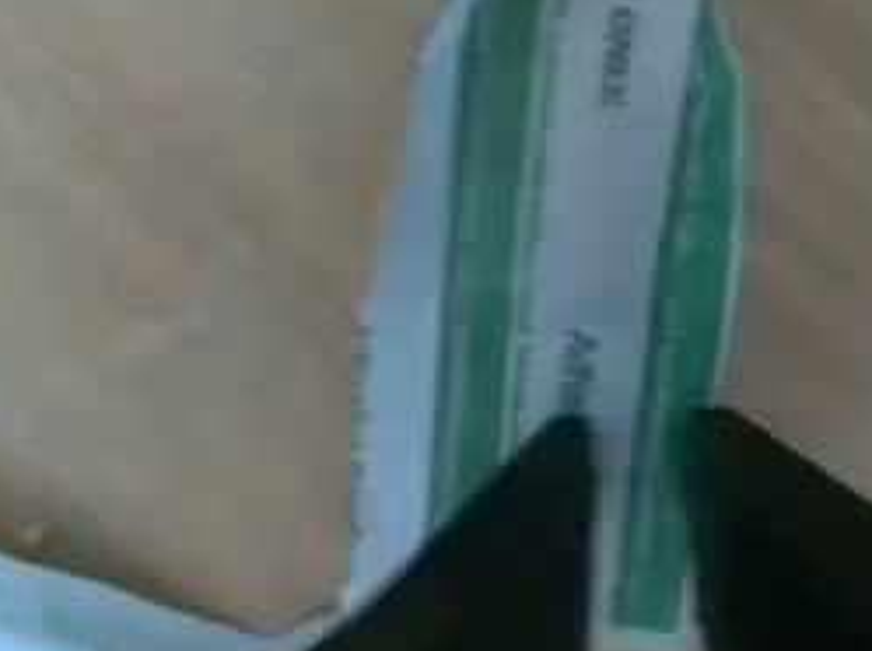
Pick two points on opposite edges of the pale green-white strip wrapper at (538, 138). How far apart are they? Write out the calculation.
Actual size ≈ 2.7 cm
Edges: (410, 120), (743, 168)
Size in pixels = sqrt((743 - 410)^2 + (168 - 120)^2) = 336 px
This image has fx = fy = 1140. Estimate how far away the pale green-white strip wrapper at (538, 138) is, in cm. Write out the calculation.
Depth = focal length * actual size / size in pixels = 1140 * 2.7 / 336 = 9.2 cm
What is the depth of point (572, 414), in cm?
9.6
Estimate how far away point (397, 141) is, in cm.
9.5
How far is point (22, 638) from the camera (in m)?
0.113
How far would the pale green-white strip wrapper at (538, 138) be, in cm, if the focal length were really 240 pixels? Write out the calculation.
Depth = focal length * actual size / size in pixels = 240 * 2.7 / 336 = 1.9 cm
